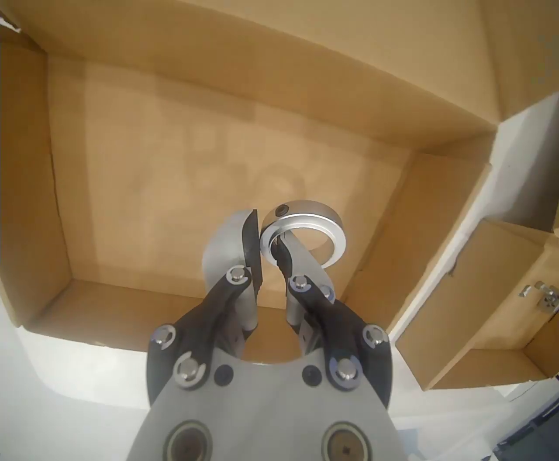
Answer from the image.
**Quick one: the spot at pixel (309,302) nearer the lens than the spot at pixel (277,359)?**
yes

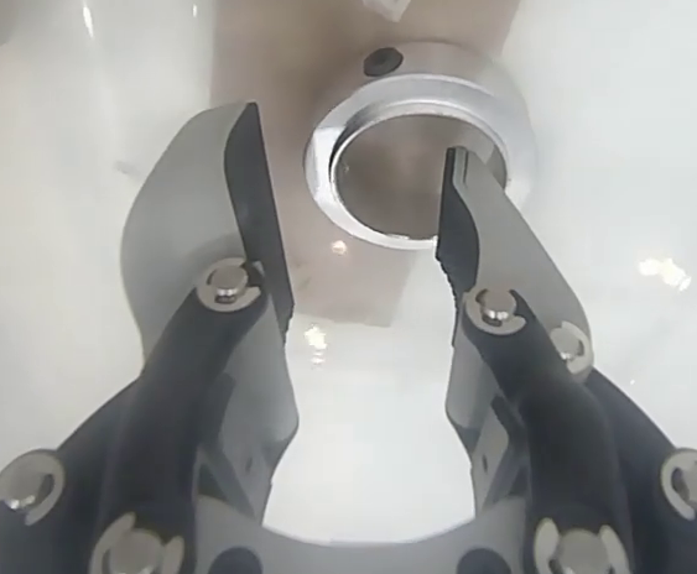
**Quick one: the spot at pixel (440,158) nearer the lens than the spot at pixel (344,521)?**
yes

